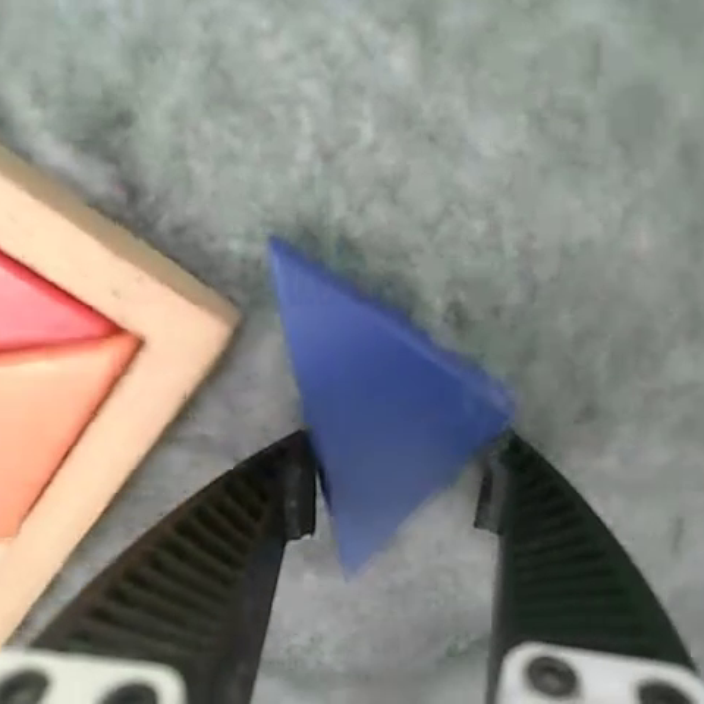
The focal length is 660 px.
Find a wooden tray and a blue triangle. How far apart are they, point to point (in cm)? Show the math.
Wooden tray: at (106, 310), depth ~ 10.0 cm
Blue triangle: at (380, 387), depth ~ 10.8 cm
Gap across the image ~ 4.3 cm
Depth gap = 10.8 - 10.0 = 0.8 cm
Straight-line distance = sqrt(gap across the image**2 + depth gap**2) = sqrt(4.3**2 + 0.8**2) = 4.4 cm
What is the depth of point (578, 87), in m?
0.092
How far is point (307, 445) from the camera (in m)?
0.117
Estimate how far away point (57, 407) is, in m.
0.107
